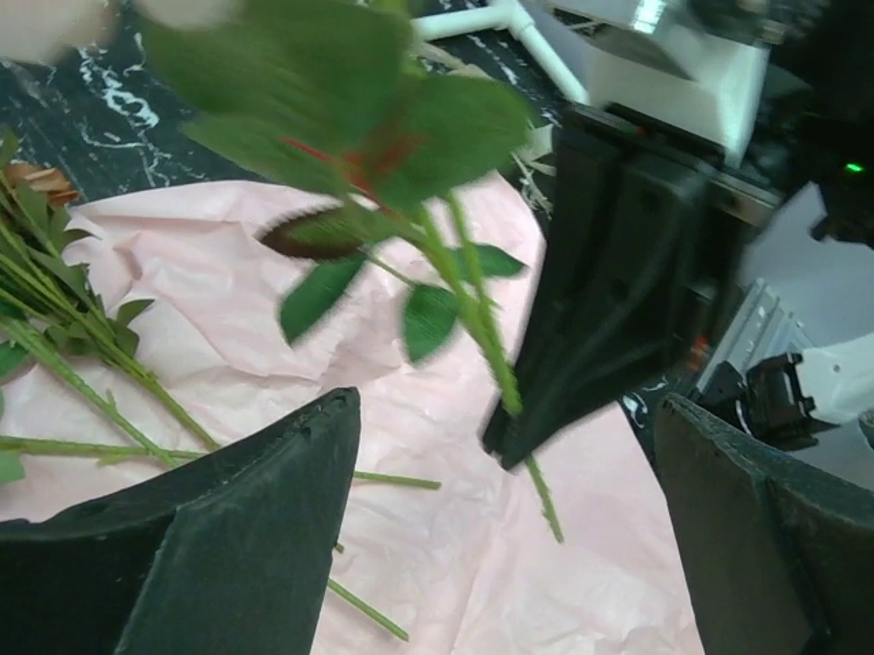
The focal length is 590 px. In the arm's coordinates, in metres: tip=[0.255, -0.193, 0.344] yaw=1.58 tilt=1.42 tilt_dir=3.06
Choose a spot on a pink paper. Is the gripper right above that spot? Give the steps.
Pink paper: pixel (454, 560)
Where the gripper would land: (266, 562)
Offset right in the picture ≈ 0.139 m
Offset up in the picture ≈ 0.014 m
Picture right, in the arm's axes = (cos(yaw), sin(yaw)) = (cos(1.58), sin(1.58)) = (-0.009, 1.000)
Picture up, in the arm's axes = (-sin(yaw), cos(yaw)) = (-1.000, -0.009)
Move = offset right × picture right + offset up × picture up = 0.139 × (-0.009, 1.000) + 0.014 × (-1.000, -0.009) = (-0.015, 0.139) m
Goal = tip + move = (0.255, -0.193) + (-0.015, 0.139) = (0.240, -0.054) m
Distance to move = √((-0.015)² + 0.139²) = 0.140 m
Lined up (within 0.02 m)? 0.140 ≥ 0.02, so no
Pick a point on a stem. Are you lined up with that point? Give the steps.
Stem: pixel (353, 599)
Where the gripper would land: (266, 562)
Offset right in the picture ≈ 0.061 m
Offset up in the picture ≈ -0.020 m
Picture right, in the arm's axes = (cos(yaw), sin(yaw)) = (cos(1.58), sin(1.58)) = (-0.009, 1.000)
Picture up, in the arm's axes = (-sin(yaw), cos(yaw)) = (-1.000, -0.009)
Move = offset right × picture right + offset up × picture up = 0.061 × (-0.009, 1.000) + (-0.020) × (-1.000, -0.009) = (0.019, 0.061) m
Goal = tip + move = (0.255, -0.193) + (0.019, 0.061) = (0.274, -0.132) m
Distance to move = √(0.019² + 0.061²) = 0.064 m
Lined up (within 0.02 m)? 0.064 ≥ 0.02, so no
